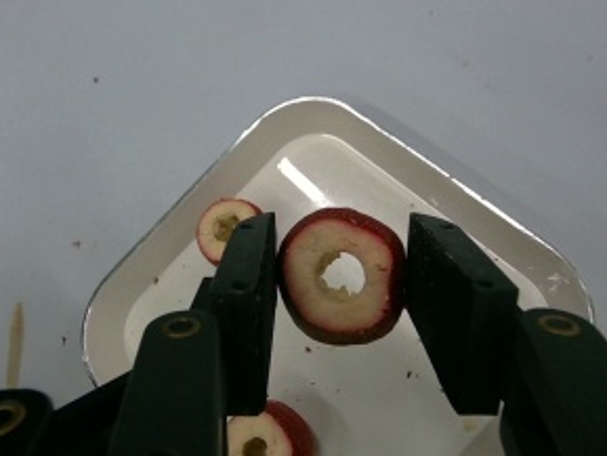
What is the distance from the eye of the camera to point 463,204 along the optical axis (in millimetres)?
164

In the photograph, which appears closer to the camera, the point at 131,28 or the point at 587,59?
the point at 587,59

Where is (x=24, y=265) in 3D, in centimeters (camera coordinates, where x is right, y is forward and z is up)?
(-14.4, 23.5, -1.9)

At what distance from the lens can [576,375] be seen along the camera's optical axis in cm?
5.7

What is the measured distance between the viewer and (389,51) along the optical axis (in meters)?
0.21

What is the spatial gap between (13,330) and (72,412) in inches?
7.74

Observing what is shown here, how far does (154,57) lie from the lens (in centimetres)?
25.4

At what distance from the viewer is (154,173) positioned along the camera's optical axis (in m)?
0.23

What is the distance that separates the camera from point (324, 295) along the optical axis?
0.272ft

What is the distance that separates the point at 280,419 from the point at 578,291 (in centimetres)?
10.3

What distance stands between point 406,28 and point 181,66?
0.12m

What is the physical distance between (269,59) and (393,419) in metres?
0.17

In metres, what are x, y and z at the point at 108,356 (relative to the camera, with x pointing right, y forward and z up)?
(-0.082, 0.192, -0.054)

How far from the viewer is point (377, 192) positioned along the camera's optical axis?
0.613 feet

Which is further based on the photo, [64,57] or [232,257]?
[64,57]

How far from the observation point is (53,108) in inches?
10.49

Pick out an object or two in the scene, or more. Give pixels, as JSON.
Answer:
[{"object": "tray", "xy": [492, 244]}]

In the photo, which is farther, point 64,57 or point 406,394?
point 64,57
